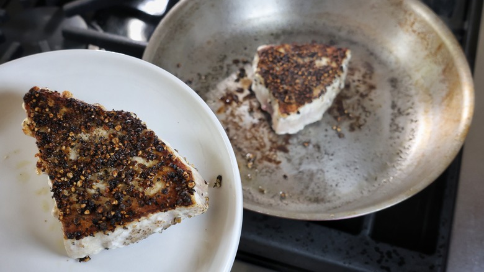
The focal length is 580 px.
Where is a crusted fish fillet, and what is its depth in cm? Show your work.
Pixel: (108, 172)
Opposite edges: (24, 107), (175, 223)
Apparent size = sqrt((175 - 24)^2 + (223 - 107)^2) = 190 px
True size: about 11.0 cm
Depth = focal length * true size / apparent size = 580 * 11.0 / 190 = 33.6 cm
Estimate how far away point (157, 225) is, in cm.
33.6
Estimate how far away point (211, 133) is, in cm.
35.1
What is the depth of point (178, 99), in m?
0.36
